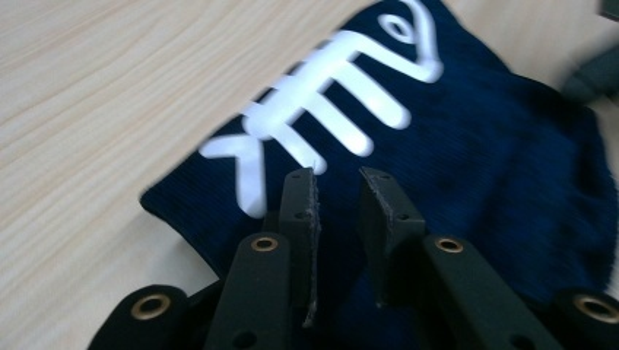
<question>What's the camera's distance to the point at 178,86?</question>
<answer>193 mm</answer>
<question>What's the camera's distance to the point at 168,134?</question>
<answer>176 mm</answer>
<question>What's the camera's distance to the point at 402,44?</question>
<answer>159 mm</answer>
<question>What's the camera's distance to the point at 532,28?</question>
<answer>272 mm</answer>
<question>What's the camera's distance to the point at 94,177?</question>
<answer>159 mm</answer>
